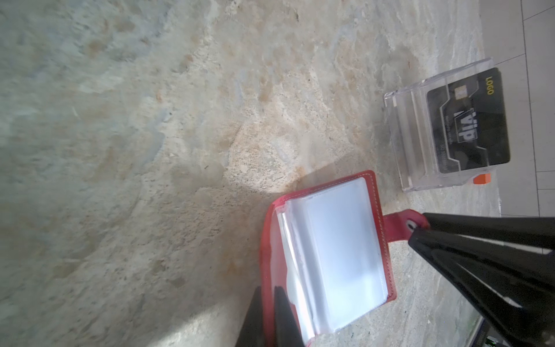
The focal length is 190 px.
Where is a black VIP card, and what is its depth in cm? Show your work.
Pixel: (465, 105)
Opposite edges: (462, 79), (476, 167)
Size in the image = √((476 − 462)² + (167 − 79)²) = 89 px
Physical size ≈ 8.4 cm
Distance = focal length × physical size ÷ size in the image = 190 × 8.4 ÷ 89 = 17.9 cm
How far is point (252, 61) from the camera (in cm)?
12.5
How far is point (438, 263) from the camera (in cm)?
13.1
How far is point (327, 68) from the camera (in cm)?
16.2
